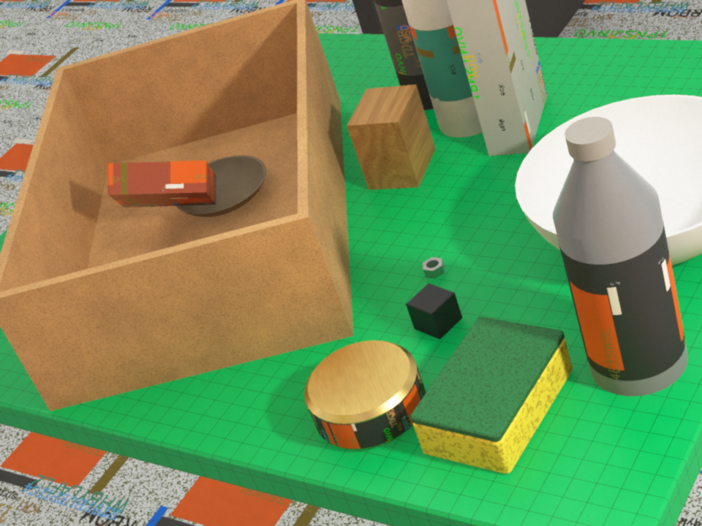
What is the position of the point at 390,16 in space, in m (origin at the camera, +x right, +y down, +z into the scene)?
(0.037, -0.230, 1.236)

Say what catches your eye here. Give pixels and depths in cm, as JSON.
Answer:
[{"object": "sponge", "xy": [492, 394], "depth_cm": 89.9}, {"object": "nut", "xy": [433, 267], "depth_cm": 107.7}]

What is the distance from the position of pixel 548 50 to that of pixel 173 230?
0.411 metres

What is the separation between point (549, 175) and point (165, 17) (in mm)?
2640

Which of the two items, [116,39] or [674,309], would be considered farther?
[116,39]

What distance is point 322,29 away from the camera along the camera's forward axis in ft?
10.609

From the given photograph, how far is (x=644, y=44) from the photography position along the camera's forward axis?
127.2 cm

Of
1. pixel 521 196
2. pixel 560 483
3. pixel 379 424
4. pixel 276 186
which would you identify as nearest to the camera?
pixel 560 483

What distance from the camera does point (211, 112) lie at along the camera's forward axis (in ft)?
4.436

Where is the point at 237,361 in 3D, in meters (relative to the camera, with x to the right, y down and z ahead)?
(-0.091, 0.080, 1.064)

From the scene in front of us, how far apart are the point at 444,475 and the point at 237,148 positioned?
1.749ft

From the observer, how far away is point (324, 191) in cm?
109.3

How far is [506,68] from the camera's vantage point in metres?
1.132

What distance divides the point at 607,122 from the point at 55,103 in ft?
2.072

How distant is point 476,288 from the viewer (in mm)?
1054

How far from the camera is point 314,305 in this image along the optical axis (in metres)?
1.033

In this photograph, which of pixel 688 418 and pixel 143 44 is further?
pixel 143 44

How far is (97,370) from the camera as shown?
1.064m
